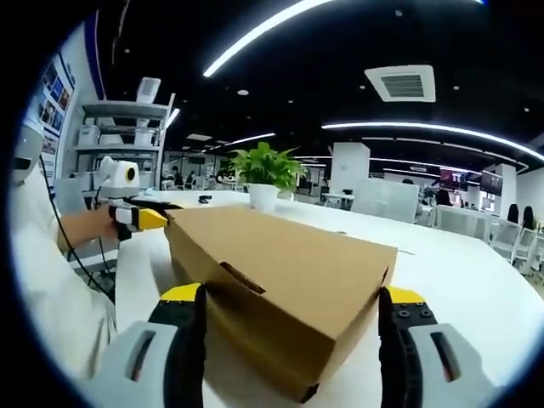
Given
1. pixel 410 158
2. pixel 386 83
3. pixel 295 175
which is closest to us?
pixel 295 175

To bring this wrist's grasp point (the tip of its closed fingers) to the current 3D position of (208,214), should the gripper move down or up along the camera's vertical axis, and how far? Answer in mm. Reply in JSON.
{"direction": "up", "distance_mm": 44}

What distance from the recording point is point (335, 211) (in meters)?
1.130

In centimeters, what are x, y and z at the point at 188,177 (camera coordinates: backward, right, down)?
(-527.5, -326.9, -98.9)

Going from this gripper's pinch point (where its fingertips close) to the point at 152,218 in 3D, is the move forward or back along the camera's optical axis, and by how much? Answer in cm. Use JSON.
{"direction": "forward", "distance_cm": 6.5}

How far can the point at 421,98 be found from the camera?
5.716ft

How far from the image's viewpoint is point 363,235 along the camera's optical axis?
1.851 ft

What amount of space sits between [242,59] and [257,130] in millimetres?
3149

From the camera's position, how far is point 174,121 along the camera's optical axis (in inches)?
157.63

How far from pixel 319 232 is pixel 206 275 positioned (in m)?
0.125

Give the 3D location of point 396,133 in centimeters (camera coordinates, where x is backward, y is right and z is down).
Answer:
(-380.1, 292.3, -196.1)

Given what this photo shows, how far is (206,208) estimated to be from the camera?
273 mm

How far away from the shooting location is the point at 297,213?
0.887 metres

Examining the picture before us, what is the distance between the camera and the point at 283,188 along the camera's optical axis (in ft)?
2.844

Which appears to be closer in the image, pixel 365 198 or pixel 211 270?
pixel 211 270

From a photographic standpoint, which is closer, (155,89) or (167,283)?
(167,283)

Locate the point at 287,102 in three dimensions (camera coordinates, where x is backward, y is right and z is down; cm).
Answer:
(-325.2, 2.9, -216.0)

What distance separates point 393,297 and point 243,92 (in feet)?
12.302

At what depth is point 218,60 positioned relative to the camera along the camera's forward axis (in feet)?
5.681

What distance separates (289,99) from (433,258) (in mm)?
3621

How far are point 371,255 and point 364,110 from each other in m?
3.794

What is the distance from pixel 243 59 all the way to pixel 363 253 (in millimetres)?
2906

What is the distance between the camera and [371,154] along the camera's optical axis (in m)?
5.205

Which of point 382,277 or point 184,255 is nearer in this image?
point 382,277

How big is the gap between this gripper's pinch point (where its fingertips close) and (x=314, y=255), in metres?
0.022

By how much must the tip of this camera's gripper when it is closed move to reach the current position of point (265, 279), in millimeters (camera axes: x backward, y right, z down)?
(33, -23, -14)

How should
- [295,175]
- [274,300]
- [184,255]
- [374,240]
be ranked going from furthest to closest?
[295,175] → [374,240] → [184,255] → [274,300]
